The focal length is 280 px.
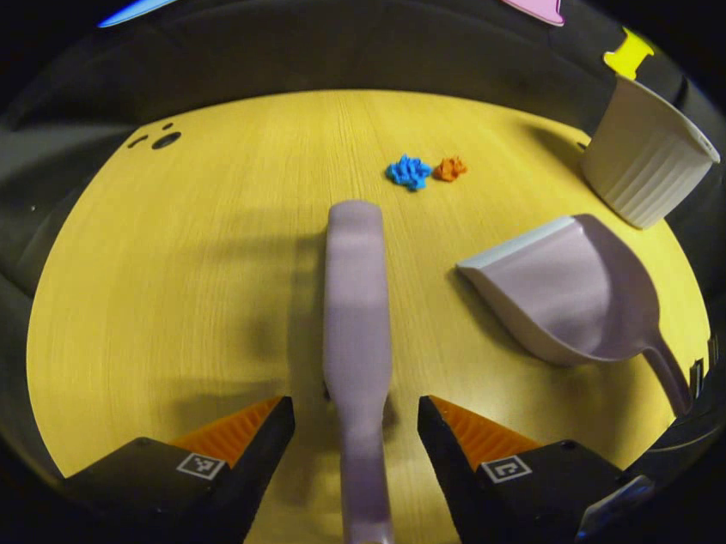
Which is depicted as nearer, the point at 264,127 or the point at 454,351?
the point at 454,351

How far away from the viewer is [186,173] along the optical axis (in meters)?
0.261

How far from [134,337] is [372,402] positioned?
0.206 m

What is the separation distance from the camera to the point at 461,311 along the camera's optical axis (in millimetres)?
204

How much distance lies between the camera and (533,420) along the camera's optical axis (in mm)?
159

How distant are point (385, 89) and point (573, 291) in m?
0.468

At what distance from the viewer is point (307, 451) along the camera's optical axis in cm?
14.1

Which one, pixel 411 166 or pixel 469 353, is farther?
pixel 411 166

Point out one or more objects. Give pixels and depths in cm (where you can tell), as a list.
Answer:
- bin (646, 162)
- lilac dustpan (560, 291): 21.7 cm
- yellow desktop (165, 308): 18.3 cm
- lilac small broom (354, 308)

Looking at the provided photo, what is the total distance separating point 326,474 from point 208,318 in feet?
0.507

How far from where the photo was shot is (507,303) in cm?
18.6

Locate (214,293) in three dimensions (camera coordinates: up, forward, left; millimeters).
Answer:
(-19, 193, 117)

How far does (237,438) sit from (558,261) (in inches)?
12.14

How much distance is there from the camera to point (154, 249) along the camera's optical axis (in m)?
0.209

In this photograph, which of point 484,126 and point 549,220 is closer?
point 549,220

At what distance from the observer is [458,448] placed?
79 mm

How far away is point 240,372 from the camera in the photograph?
0.166 metres

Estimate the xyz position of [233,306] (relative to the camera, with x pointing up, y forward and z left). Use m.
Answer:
(-0.029, 0.189, 0.098)
